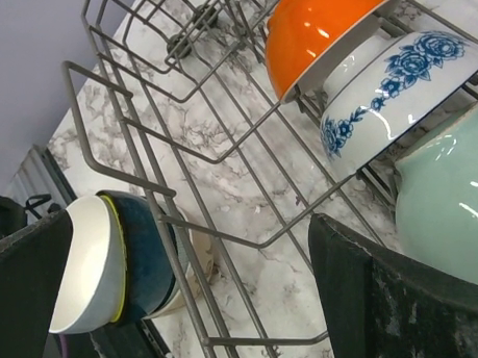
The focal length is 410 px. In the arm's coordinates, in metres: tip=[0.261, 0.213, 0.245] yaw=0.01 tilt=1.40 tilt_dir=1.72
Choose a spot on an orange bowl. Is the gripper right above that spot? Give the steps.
Orange bowl: pixel (321, 21)
Going straight down, the gripper lands at: (389, 302)
Error right in the image ≈ 0.032 m, ignoring height (the point only appears left of the landing spot because of the viewpoint)
Error up in the image ≈ 0.163 m
Image right, in the arm's axes = (cos(yaw), sin(yaw)) = (cos(0.01), sin(0.01)) = (1.000, 0.010)
Image up, in the arm's axes = (-sin(yaw), cos(yaw)) = (-0.010, 1.000)
Move = error right × image right + error up × image up = 0.032 × (1.000, 0.010) + 0.163 × (-0.010, 1.000) = (0.030, 0.163) m
New position = tip + move = (0.261, 0.213) + (0.030, 0.163) = (0.291, 0.376) m
Distance to move = √(0.030² + 0.163²) = 0.166 m
Lined up (within 0.02 m)? 0.166 ≥ 0.02, so no
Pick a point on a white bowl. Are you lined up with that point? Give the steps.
White bowl: pixel (413, 72)
Going straight down, the gripper lands at: (389, 302)
Error right in the image ≈ 0.075 m
Error up in the image ≈ 0.094 m
Image right, in the arm's axes = (cos(yaw), sin(yaw)) = (cos(0.01), sin(0.01)) = (1.000, 0.010)
Image up, in the arm's axes = (-sin(yaw), cos(yaw)) = (-0.010, 1.000)
Move = error right × image right + error up × image up = 0.075 × (1.000, 0.010) + 0.094 × (-0.010, 1.000) = (0.074, 0.095) m
New position = tip + move = (0.261, 0.213) + (0.074, 0.095) = (0.335, 0.308) m
Distance to move = √(0.074² + 0.095²) = 0.120 m
Lined up (within 0.02 m)? 0.120 ≥ 0.02, so no
